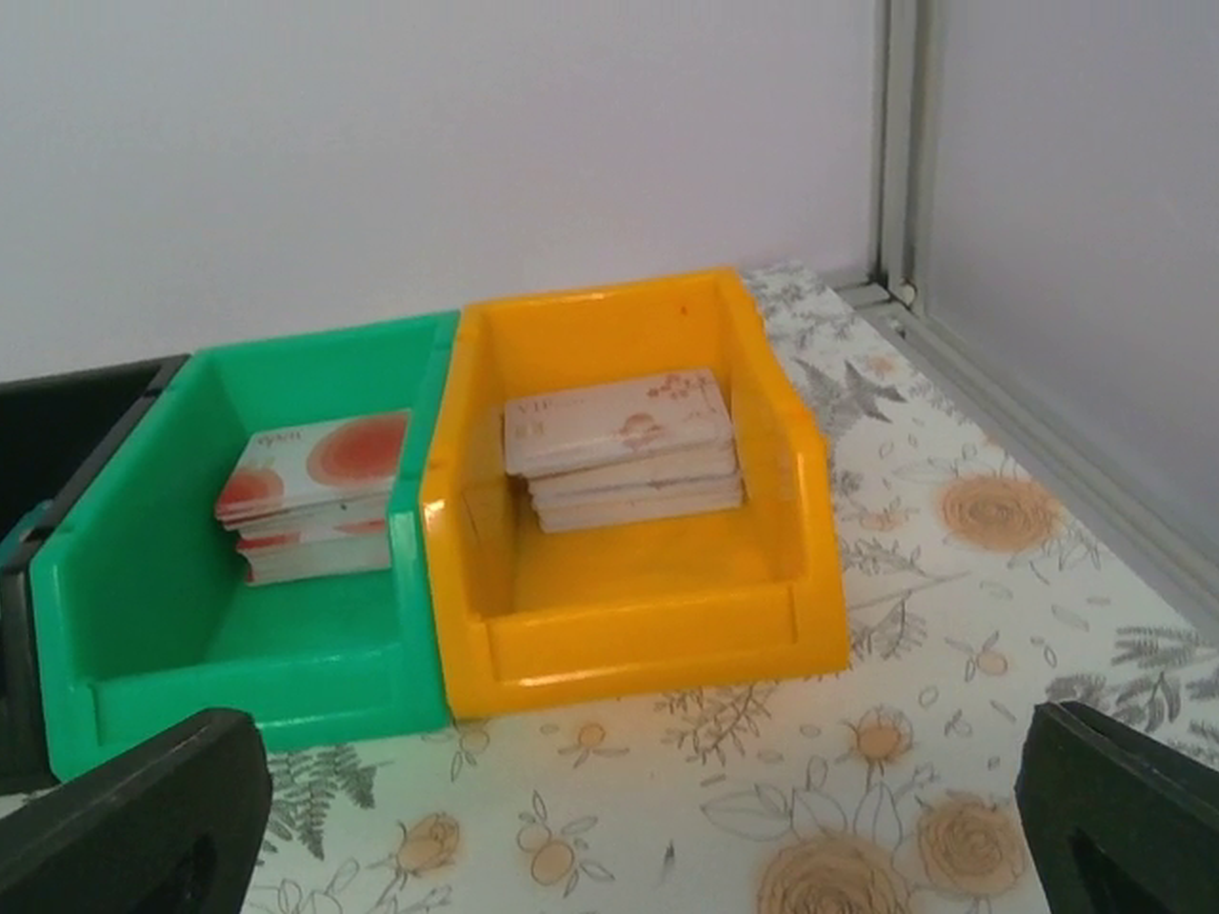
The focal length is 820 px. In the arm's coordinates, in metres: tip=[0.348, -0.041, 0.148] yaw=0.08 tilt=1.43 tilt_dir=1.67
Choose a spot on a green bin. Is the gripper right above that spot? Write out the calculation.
Green bin: at (172, 642)
Where the gripper would land: below the image
Gap right in the image ≈ -0.188 m
Gap up in the image ≈ 0.142 m
Image right, in the arm's axes = (cos(yaw), sin(yaw)) = (cos(0.08), sin(0.08)) = (0.997, 0.080)
Image up, in the arm's axes = (-sin(yaw), cos(yaw)) = (-0.080, 0.997)
Move = gap right × image right + gap up × image up = -0.188 × (0.997, 0.080) + 0.142 × (-0.080, 0.997) = (-0.199, 0.127) m
New position = tip + move = (0.348, -0.041) + (-0.199, 0.127) = (0.149, 0.086) m
Length of the move = √((-0.199)² + 0.127²) = 0.236 m
Lined up (within 0.02 m)? 0.236 ≥ 0.02, so no
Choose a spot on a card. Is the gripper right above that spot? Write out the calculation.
Card: at (608, 423)
Where the gripper would land: below the image
Gap right in the image ≈ -0.031 m
Gap up in the image ≈ 0.232 m
Image right, in the arm's axes = (cos(yaw), sin(yaw)) = (cos(0.08), sin(0.08)) = (0.997, 0.080)
Image up, in the arm's axes = (-sin(yaw), cos(yaw)) = (-0.080, 0.997)
Move = gap right × image right + gap up × image up = -0.031 × (0.997, 0.080) + 0.232 × (-0.080, 0.997) = (-0.049, 0.229) m
New position = tip + move = (0.348, -0.041) + (-0.049, 0.229) = (0.299, 0.188) m
Length of the move = √((-0.049)² + 0.229²) = 0.234 m
Lined up (within 0.02 m)? 0.234 ≥ 0.02, so no
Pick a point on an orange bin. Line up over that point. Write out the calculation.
Orange bin: at (686, 600)
Where the gripper would land: below the image
Gap right in the image ≈ -0.002 m
Gap up in the image ≈ 0.119 m
Image right, in the arm's axes = (cos(yaw), sin(yaw)) = (cos(0.08), sin(0.08)) = (0.997, 0.080)
Image up, in the arm's axes = (-sin(yaw), cos(yaw)) = (-0.080, 0.997)
Move = gap right × image right + gap up × image up = -0.002 × (0.997, 0.080) + 0.119 × (-0.080, 0.997) = (-0.012, 0.118) m
New position = tip + move = (0.348, -0.041) + (-0.012, 0.118) = (0.336, 0.077) m
Length of the move = √((-0.012)² + 0.118²) = 0.119 m
Lined up already (within 0.02 m)? 0.119 ≥ 0.02, so no
